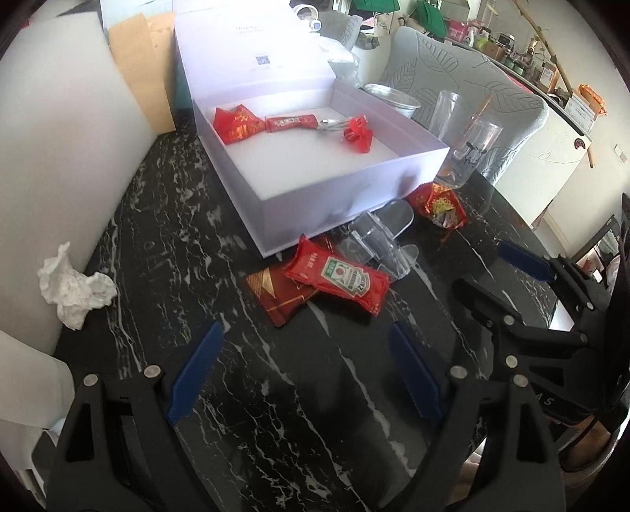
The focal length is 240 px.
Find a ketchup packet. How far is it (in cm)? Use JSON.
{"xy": [318, 267], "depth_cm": 16.3}
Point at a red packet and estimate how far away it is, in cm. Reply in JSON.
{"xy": [235, 125], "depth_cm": 25.0}
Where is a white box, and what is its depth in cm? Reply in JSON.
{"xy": [291, 177], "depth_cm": 23.9}
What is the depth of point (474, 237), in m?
0.225
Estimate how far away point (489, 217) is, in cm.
25.0
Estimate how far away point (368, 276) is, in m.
0.168
